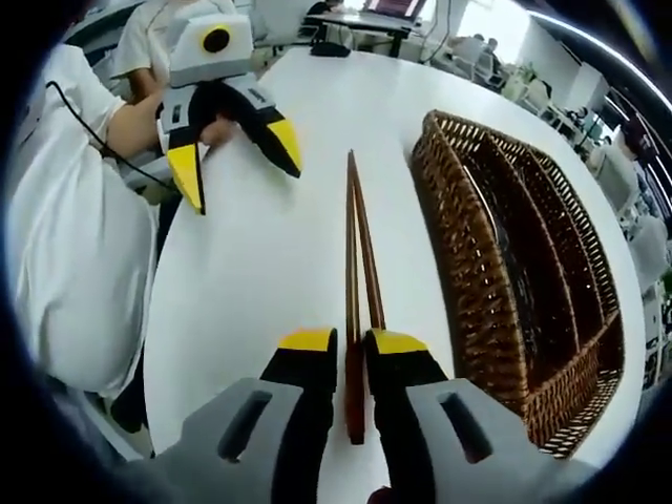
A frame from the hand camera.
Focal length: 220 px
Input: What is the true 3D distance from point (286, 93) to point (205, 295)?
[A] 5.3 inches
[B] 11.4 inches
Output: [B] 11.4 inches
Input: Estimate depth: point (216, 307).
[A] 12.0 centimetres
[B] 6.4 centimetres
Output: [A] 12.0 centimetres
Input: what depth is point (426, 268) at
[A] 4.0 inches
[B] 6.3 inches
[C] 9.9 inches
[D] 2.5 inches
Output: [B] 6.3 inches
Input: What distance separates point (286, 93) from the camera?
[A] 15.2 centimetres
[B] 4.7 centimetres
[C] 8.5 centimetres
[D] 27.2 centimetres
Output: [D] 27.2 centimetres
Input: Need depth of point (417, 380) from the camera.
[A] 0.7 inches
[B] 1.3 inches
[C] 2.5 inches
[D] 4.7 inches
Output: [C] 2.5 inches
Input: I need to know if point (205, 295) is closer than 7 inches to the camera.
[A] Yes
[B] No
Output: [A] Yes
